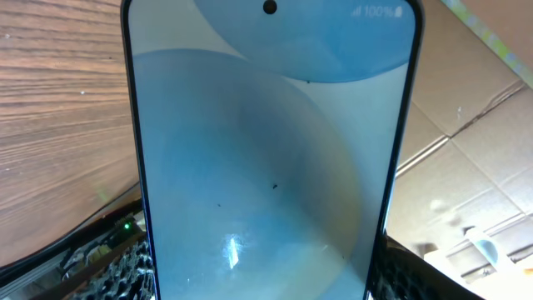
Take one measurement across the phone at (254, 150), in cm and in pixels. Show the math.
Actual span: about 7.4 cm
Endpoints: (137, 150), (399, 150)
Span in pixels = 399 - 137 = 262 px
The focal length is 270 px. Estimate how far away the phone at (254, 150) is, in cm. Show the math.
Depth = focal length * actual span / span in pixels = 270 * 7.4 / 262 = 7.6 cm
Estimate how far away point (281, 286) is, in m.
0.092
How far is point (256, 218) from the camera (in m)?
0.084
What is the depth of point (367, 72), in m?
0.070
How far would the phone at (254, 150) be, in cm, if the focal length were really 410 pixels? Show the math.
Depth = focal length * actual span / span in pixels = 410 * 7.4 / 262 = 11.6 cm
